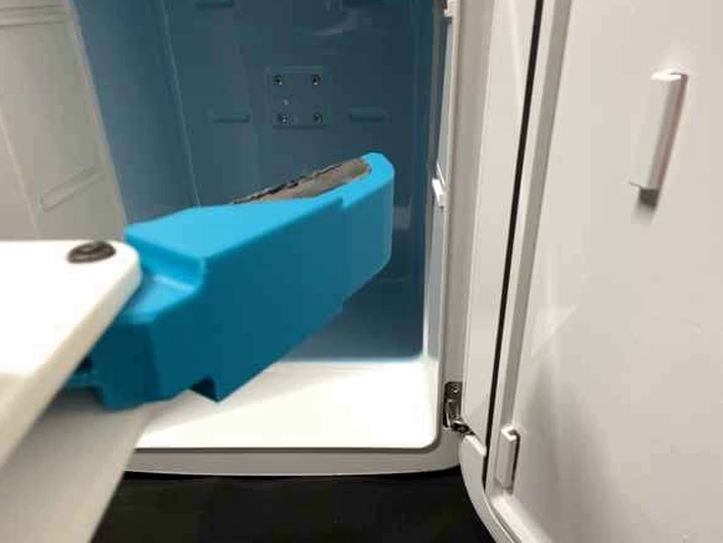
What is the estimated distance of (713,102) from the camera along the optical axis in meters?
0.152

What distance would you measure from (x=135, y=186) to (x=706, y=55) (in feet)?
1.155

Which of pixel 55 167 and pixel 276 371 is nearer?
pixel 55 167

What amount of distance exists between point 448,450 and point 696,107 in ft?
0.842

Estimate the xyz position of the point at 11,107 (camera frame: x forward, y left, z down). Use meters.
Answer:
(0.268, 0.170, -0.080)

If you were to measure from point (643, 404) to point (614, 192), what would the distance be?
0.078 meters

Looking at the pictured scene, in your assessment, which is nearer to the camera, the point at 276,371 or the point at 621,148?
the point at 621,148

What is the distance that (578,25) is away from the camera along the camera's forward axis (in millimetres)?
192

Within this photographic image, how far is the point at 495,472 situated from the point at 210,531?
0.587 ft

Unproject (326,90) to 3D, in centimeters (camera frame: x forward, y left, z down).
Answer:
(46.2, 3.0, -15.5)

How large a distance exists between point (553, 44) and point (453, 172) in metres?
0.083

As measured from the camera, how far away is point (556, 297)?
229 millimetres

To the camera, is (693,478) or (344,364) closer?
(693,478)

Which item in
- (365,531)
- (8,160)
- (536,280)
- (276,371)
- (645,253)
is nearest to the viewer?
(645,253)

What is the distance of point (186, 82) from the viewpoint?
0.449 m

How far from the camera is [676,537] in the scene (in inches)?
7.80

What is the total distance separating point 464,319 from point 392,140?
23.0 centimetres

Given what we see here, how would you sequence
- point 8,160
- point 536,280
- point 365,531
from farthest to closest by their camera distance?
1. point 365,531
2. point 8,160
3. point 536,280

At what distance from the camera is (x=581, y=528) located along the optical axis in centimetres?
25.0

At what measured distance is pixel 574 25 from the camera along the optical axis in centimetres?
19.4

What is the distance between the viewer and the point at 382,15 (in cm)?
43.4

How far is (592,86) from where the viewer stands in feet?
0.622

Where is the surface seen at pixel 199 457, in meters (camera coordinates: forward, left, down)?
(0.365, 0.107, 0.123)
